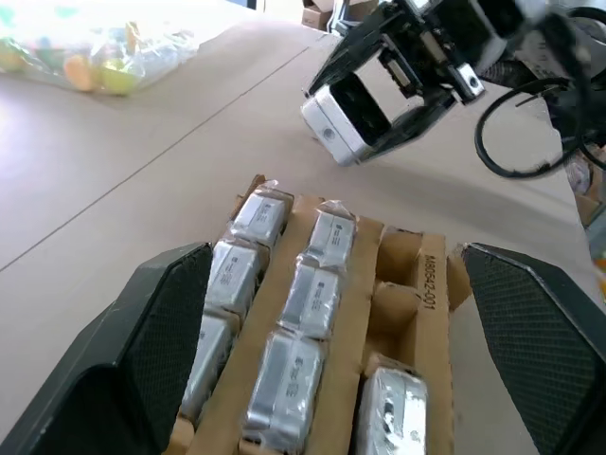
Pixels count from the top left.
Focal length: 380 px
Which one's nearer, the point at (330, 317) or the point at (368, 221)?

the point at (330, 317)

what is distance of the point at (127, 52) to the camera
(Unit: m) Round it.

0.35 m

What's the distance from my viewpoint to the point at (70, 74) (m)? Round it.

0.36 m

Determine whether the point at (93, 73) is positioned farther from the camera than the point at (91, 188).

yes

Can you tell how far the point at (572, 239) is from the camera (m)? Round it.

0.34 m

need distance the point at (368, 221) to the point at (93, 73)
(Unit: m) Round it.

0.30 m

